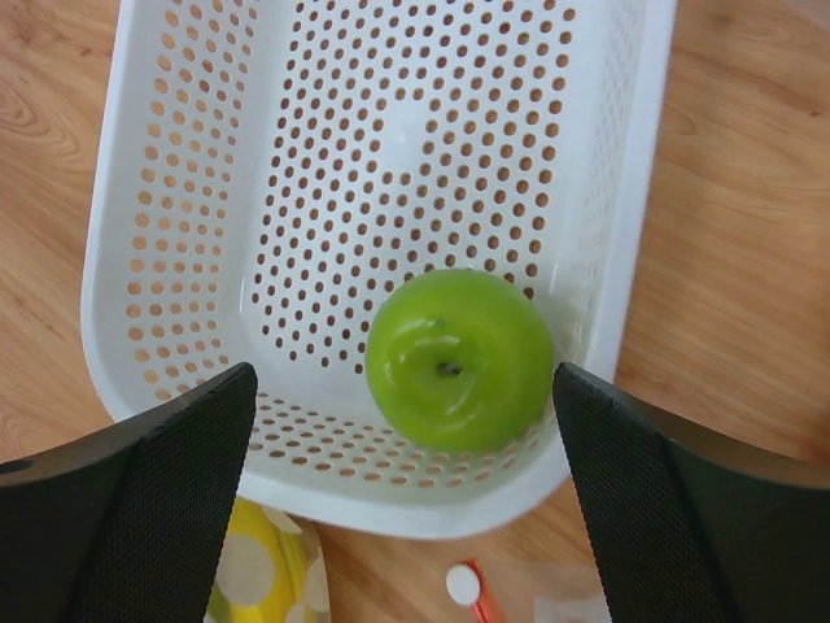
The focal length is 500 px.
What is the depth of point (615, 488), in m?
0.107
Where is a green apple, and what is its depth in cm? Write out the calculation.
Position in the image: (459, 347)
Edges: (366, 360), (553, 360)
Apparent span = 553 - 366 = 187 px
Actual span ≈ 7.5 cm
Distance = focal length * actual span / apparent span = 500 * 7.5 / 187 = 20.1 cm
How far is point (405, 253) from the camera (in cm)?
27.5
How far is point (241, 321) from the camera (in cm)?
30.7
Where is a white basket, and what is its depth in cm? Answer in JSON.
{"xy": [306, 155], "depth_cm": 29.7}
